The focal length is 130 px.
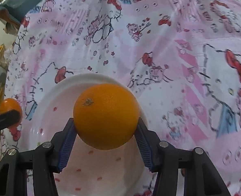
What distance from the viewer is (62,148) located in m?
0.073

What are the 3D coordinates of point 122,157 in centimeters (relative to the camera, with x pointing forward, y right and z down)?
(15.1, 0.4, 7.8)

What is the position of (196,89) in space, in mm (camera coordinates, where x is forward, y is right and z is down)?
(146, 101, -9)

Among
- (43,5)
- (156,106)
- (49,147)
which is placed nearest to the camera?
(49,147)

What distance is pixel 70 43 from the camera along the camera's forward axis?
250mm

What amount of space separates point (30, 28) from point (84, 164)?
40.4 cm

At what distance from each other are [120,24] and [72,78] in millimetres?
140

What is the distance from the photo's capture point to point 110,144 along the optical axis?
10.0 centimetres

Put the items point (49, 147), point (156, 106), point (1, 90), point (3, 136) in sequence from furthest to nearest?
point (1, 90) → point (3, 136) → point (156, 106) → point (49, 147)

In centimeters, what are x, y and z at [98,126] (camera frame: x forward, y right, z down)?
(9.3, -1.6, 2.2)

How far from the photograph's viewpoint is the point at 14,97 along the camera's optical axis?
0.214m

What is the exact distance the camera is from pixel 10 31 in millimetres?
444

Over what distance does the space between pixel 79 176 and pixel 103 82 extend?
14.7 cm

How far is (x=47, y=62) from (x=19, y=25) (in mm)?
245

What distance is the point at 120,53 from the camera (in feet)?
0.660

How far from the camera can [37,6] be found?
26.7cm

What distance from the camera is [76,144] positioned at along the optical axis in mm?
178

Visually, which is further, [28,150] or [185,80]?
[28,150]

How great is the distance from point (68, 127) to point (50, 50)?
0.237m

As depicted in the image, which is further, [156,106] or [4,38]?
[4,38]

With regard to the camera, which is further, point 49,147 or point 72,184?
point 72,184

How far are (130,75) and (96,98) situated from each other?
0.105 meters

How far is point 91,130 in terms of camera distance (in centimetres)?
9.5
